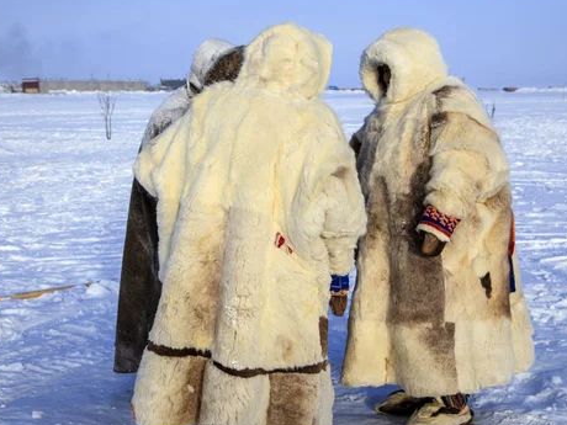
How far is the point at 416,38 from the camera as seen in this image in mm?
3035

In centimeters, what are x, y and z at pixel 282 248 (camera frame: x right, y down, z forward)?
(0, 12, 252)

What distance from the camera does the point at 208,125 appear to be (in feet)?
8.59

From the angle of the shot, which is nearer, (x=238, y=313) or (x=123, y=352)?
(x=238, y=313)

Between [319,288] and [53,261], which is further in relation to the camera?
[53,261]

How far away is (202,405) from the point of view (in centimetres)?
254

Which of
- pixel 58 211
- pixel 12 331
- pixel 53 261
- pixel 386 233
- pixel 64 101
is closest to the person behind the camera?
pixel 386 233

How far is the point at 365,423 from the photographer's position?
3.15 metres

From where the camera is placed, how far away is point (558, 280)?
5365 mm

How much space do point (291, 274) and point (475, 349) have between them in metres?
0.90

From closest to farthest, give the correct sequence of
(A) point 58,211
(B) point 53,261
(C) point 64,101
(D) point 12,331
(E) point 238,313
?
(E) point 238,313 → (D) point 12,331 → (B) point 53,261 → (A) point 58,211 → (C) point 64,101

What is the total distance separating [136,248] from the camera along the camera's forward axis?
3.16 meters

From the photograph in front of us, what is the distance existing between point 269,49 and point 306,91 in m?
0.20

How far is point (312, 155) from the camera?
2473mm

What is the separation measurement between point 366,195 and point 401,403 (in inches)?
36.6

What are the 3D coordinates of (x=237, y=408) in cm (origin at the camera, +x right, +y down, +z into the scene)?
(-15, 65, 245)

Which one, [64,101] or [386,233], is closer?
[386,233]

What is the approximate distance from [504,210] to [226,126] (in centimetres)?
120

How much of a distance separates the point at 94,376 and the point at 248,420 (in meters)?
1.47

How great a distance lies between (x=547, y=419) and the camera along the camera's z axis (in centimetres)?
304

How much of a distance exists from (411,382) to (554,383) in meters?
0.88

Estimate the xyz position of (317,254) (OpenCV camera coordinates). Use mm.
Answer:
(115, 141, 2505)

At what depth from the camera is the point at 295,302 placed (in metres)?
2.53
